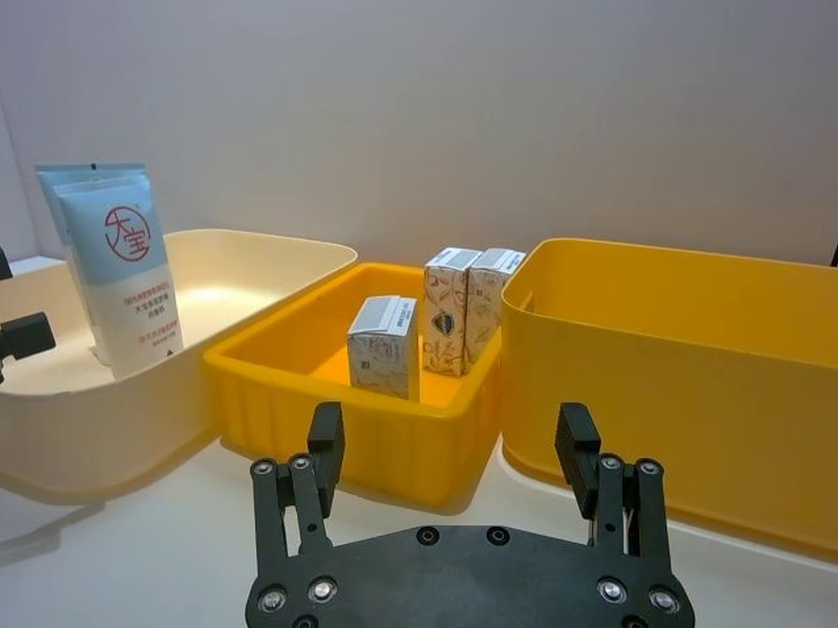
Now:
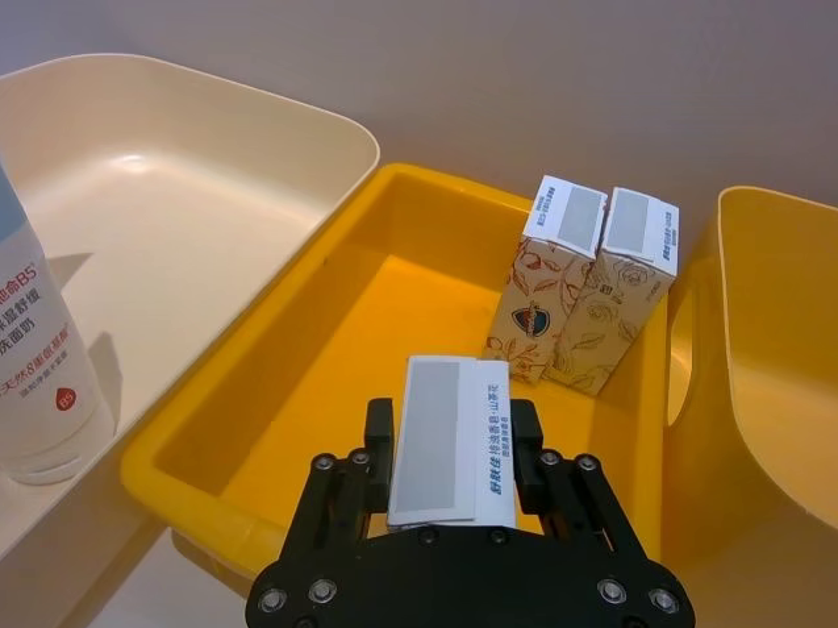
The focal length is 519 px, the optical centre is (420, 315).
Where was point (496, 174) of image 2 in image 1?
hidden
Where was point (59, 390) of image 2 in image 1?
[169, 350]
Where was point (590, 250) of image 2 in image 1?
[462, 268]
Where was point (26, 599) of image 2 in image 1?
[152, 416]
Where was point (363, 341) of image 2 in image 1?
[347, 363]
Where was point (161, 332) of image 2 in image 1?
hidden
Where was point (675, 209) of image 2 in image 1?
[522, 254]
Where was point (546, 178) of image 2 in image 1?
[447, 248]
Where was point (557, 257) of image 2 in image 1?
[445, 275]
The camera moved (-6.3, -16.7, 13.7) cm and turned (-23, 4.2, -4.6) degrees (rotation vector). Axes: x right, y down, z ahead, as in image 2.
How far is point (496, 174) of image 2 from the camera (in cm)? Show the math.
Same point in image 1: hidden, so can't triangulate
Estimated depth ≈ 33.5 cm
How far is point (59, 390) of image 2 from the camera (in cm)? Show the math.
Same point in image 1: (169, 350)
Lens distortion: small
With the camera's turn undone = (169, 350) rotated by (23, -4.2, 4.6) degrees = (108, 107)
Shift in y = 107 - 390 = -283 px
Pixels from centre = 107 - 315 = -208 px
Depth = (focal length * move down - pixels from centre * move ahead) / shift = (519 * (-16.7) - (-208) * 13.7) / (-283) = (-8667.3 - (-2849.6)) / (-283) = -5817.7 / (-283) = 20.6 cm
